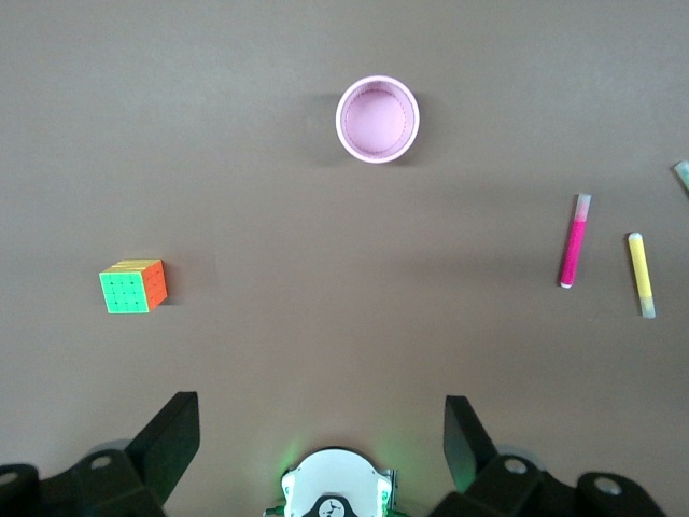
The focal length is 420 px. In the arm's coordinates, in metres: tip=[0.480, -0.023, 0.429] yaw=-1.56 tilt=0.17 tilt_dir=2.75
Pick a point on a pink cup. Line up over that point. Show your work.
Pink cup: pixel (341, 121)
Spot straight below the gripper: (360, 233)
Offset right in the image: about -0.015 m
Offset up in the image: about 0.141 m
Image right, in the arm's axes = (cos(yaw), sin(yaw)) = (cos(-1.56), sin(-1.56)) = (0.011, -1.000)
Image up, in the arm's axes = (-sin(yaw), cos(yaw)) = (1.000, 0.011)
Move = offset right * image right + offset up * image up = -0.015 * (0.011, -1.000) + 0.141 * (1.000, 0.011) = (0.141, 0.017) m
Goal = tip + move = (0.480, -0.023) + (0.141, 0.017) = (0.621, -0.006) m
Length of the move = sqrt(0.141^2 + 0.017^2) = 0.142 m
Already lined up (within 0.02 m)? 0.142 >= 0.02, so no
